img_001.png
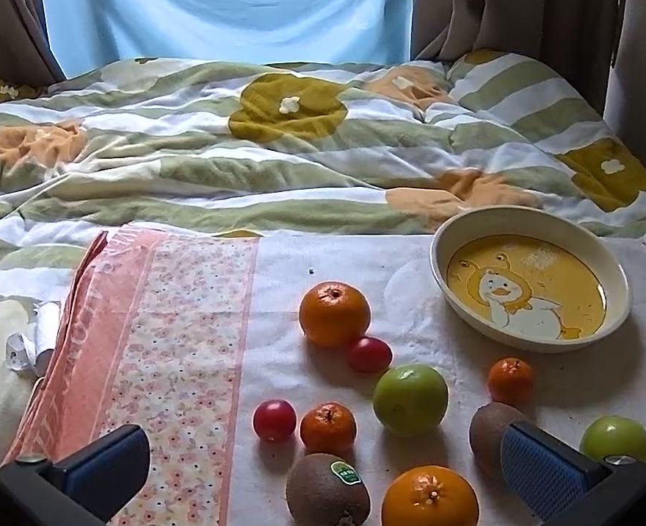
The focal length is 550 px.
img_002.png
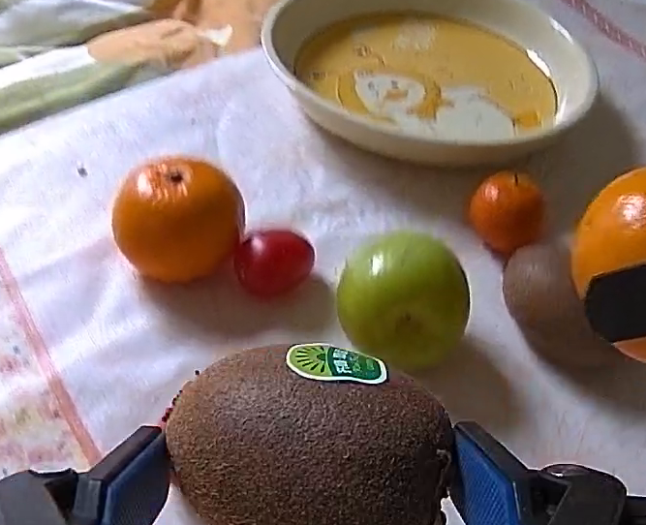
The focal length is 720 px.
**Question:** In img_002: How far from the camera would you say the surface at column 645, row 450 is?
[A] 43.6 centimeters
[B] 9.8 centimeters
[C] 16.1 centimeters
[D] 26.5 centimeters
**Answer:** D

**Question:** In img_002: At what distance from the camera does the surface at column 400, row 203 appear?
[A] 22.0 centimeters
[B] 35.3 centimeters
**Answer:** B

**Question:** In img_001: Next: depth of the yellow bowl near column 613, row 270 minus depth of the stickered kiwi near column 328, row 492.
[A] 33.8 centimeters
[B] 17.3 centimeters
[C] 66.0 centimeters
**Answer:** B

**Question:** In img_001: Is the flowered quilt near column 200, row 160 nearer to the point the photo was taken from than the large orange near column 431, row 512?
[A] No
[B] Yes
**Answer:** A

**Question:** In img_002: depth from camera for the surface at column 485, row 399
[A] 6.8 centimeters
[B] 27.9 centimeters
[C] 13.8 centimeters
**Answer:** B

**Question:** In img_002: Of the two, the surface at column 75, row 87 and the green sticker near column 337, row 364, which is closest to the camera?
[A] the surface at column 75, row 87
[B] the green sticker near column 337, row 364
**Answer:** B

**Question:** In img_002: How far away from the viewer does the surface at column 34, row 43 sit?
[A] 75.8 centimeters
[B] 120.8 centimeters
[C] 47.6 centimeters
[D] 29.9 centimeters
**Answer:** A

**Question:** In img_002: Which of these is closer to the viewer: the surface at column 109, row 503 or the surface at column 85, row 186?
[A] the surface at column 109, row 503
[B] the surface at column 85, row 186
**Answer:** A

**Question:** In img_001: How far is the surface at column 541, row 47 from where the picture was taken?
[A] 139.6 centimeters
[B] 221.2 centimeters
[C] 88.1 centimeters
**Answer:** A

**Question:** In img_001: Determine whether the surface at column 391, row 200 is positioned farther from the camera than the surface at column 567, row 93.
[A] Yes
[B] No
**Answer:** B

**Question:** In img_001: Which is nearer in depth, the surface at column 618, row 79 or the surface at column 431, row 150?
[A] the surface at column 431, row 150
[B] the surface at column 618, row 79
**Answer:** A

